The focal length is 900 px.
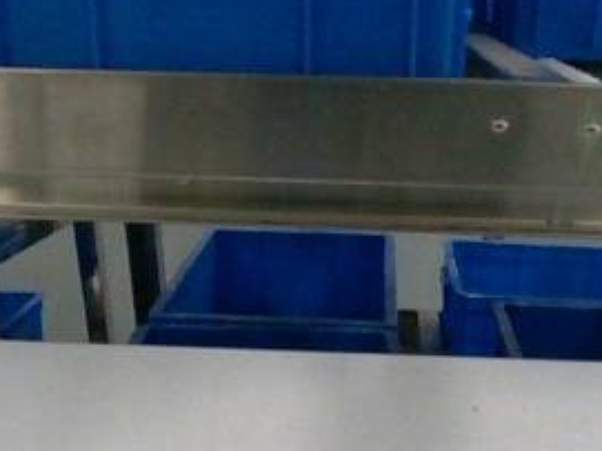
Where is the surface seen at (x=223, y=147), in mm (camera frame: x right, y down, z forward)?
(-50, -49, 590)

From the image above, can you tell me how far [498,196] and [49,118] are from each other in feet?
0.965

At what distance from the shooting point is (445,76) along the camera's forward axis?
1.921 feet

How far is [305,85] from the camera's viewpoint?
0.571 metres

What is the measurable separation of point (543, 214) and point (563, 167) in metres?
0.034

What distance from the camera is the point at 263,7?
1.886 ft

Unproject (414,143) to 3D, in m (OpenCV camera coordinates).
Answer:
(0.071, -0.051, 0.579)

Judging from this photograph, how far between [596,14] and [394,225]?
1.804ft

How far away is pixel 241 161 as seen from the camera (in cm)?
59.2

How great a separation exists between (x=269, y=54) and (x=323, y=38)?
0.035 m

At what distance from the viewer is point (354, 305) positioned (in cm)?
161.7

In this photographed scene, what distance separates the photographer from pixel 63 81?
0.587 metres

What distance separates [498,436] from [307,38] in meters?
0.271

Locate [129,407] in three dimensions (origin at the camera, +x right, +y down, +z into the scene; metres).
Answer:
(-0.108, 0.115, 0.556)

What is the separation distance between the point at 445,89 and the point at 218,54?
144 millimetres

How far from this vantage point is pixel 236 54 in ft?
1.926

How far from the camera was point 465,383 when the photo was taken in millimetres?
581

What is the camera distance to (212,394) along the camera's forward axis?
571mm
